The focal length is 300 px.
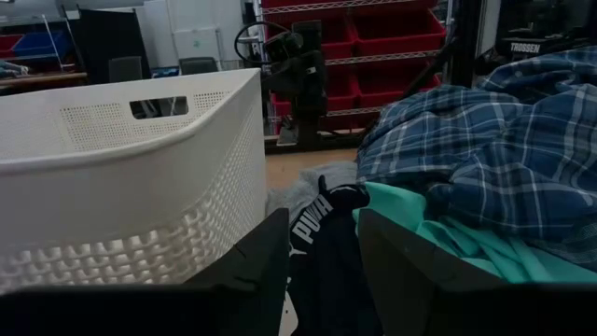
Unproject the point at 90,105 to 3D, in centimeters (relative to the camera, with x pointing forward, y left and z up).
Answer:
(40.6, 28.7, 9.0)

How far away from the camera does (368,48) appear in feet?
6.40

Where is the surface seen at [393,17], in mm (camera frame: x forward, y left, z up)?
(2017, -620, 1033)

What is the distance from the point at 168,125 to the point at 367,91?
6.094 ft

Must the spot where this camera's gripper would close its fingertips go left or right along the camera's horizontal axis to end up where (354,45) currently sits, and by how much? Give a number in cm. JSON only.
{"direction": "right", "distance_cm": 33.2}

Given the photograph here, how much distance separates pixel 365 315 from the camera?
8.89 inches

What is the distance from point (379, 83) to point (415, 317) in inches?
86.47

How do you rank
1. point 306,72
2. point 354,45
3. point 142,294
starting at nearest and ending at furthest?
point 142,294
point 306,72
point 354,45

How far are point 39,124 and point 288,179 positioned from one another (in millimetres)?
384

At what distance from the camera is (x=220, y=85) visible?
416 mm

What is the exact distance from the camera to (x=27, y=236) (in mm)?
91

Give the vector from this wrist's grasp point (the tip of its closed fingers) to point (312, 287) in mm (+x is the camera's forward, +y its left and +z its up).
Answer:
(144, 1, -79)

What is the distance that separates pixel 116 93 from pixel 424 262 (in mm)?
457

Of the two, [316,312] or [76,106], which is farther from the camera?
[76,106]

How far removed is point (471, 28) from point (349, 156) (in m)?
0.38

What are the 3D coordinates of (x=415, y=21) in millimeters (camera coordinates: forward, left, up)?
(2028, -775, 1009)

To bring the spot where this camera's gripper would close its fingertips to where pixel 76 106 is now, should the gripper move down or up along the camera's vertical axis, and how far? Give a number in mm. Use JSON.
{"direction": "up", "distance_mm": 106}

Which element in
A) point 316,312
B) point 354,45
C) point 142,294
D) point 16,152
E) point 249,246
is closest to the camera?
point 142,294

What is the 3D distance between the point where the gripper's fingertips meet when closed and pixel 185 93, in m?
0.37

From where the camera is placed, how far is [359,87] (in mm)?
2089

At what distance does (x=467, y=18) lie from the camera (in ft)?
2.09

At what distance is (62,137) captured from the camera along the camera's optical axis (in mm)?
402

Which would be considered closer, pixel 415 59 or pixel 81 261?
pixel 81 261

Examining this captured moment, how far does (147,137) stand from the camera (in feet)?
1.39

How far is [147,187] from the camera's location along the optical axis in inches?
3.63

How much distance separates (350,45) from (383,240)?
6.735 ft

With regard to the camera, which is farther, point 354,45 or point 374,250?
point 354,45
